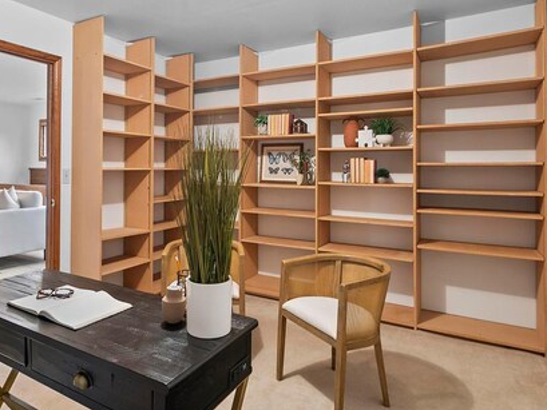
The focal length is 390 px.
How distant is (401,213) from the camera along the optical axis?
3.64 metres

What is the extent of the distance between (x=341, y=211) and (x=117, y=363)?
300 centimetres

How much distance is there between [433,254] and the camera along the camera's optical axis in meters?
3.57

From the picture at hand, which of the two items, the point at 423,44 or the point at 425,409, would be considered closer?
the point at 425,409

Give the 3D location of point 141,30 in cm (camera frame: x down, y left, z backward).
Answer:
(-160, 121, -334)

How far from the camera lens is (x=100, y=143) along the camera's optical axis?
304 centimetres

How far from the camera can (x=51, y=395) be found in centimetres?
211

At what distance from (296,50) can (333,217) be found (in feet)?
5.75

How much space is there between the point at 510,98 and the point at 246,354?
2.98 metres

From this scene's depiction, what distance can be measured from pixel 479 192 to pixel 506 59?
3.70 ft

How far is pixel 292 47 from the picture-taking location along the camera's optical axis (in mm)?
3977

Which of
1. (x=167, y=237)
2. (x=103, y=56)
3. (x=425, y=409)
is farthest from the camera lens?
(x=167, y=237)

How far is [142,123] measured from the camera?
3.59 metres

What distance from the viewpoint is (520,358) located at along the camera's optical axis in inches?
115

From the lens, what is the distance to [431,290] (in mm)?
3591

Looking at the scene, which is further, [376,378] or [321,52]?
[321,52]

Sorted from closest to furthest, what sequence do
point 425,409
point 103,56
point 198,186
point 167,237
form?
point 198,186 < point 425,409 < point 103,56 < point 167,237

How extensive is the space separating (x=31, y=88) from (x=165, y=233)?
10.3 ft

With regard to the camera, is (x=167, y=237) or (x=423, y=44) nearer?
(x=423, y=44)

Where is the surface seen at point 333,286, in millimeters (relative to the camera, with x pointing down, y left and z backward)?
(506, -365, -2624)

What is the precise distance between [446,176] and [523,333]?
4.11 feet

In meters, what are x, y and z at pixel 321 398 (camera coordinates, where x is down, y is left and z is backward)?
(1.05, -0.24, -2.31)

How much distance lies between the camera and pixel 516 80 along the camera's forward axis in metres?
2.89
